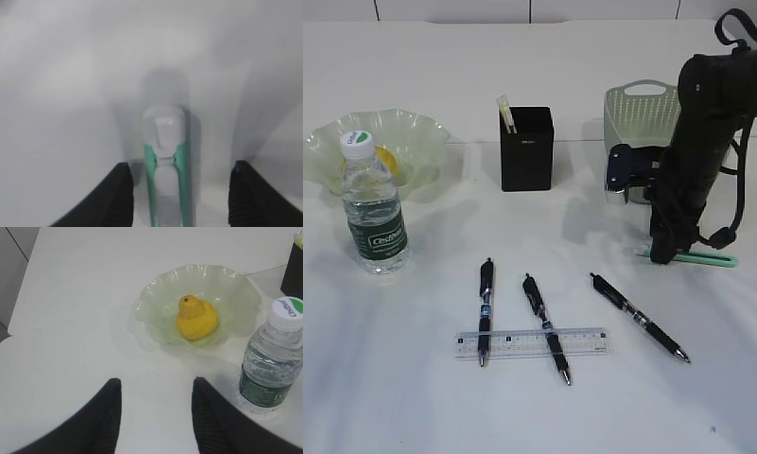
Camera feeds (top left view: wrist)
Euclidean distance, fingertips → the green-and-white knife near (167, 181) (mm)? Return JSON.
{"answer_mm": 10}
